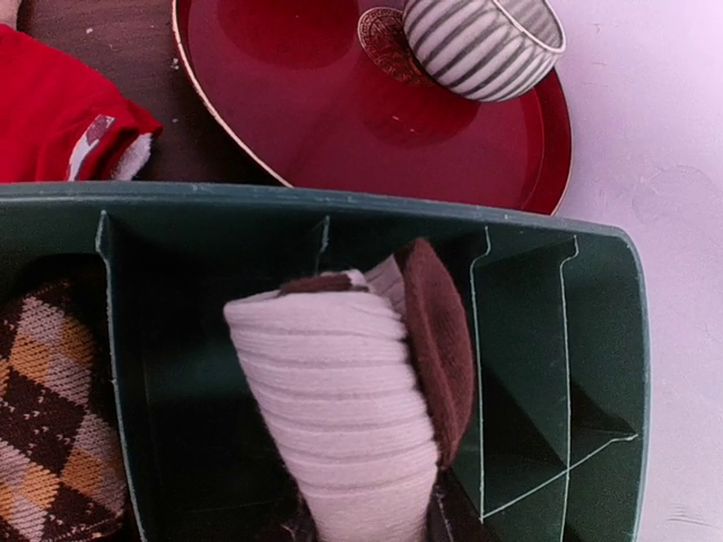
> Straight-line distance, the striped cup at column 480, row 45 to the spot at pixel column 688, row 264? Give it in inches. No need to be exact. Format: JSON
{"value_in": 9}
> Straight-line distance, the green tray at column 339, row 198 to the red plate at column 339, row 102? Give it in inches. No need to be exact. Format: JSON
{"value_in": 5}
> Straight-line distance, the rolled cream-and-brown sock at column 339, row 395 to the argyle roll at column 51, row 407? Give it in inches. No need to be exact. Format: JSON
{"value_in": 4}
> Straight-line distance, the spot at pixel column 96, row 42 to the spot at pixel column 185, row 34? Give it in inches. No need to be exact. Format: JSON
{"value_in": 2}
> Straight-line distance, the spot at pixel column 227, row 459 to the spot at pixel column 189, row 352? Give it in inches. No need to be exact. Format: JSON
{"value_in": 2}
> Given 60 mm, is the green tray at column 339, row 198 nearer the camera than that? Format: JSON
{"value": false}
